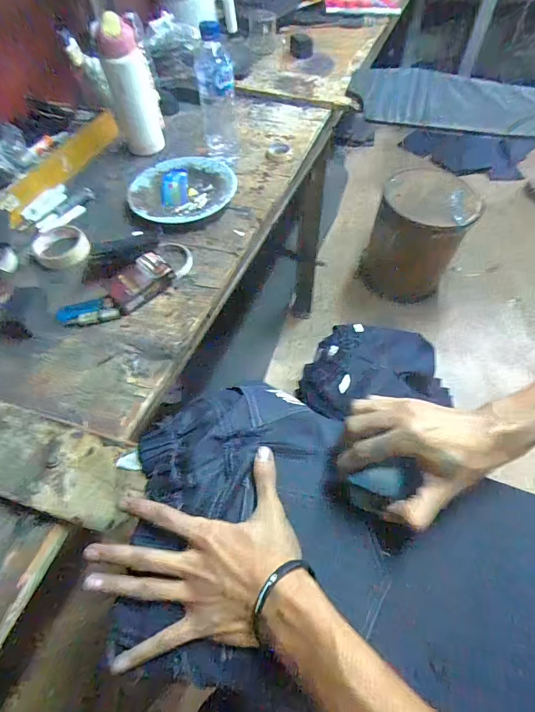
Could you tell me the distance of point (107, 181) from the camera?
2.606 ft

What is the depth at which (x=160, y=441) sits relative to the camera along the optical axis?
0.421m

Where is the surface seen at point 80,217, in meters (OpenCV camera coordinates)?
(-0.340, -0.252, 0.705)

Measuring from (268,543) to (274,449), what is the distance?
9.8 cm

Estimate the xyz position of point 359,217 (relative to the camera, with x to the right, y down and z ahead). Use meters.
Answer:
(0.484, -0.732, 2.038)

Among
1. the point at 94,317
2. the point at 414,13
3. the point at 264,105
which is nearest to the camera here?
the point at 94,317

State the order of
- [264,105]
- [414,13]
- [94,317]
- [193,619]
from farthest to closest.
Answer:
1. [414,13]
2. [264,105]
3. [94,317]
4. [193,619]

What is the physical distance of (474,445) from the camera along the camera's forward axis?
0.321 metres

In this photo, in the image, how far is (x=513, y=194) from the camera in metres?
2.007

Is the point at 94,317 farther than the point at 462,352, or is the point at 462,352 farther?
the point at 462,352

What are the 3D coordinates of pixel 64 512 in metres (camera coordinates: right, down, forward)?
(-0.204, 0.157, 0.388)

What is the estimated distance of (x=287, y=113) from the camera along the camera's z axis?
0.882 metres

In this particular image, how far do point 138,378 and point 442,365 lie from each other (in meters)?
1.406

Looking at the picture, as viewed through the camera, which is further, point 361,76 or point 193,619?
point 361,76

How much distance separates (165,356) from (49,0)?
2.264 feet

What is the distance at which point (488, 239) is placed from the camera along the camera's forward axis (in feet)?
6.040

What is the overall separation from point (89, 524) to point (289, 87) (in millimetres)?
1000

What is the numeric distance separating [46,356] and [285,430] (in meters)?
0.358

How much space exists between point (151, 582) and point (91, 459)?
0.152 meters

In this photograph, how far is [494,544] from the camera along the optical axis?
1.223 feet

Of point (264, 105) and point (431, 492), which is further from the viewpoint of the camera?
point (264, 105)

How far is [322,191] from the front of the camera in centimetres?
185.6

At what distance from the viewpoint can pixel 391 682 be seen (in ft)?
0.797
